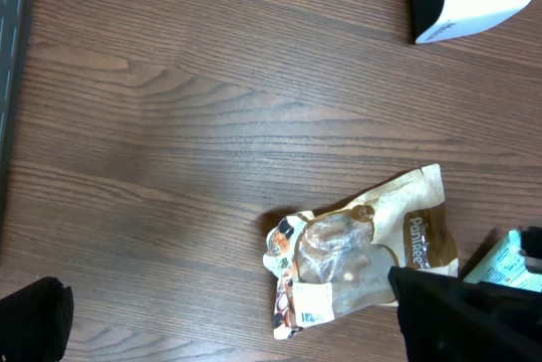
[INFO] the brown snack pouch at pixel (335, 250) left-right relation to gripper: Right.
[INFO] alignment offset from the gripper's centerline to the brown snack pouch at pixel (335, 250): 11 cm right, 13 cm down.
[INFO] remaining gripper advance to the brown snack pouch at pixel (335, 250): 19 cm.
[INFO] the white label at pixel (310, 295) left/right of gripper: Right.
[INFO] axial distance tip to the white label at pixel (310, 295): 18 cm.
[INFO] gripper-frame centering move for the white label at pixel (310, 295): 9 cm right, 18 cm down.
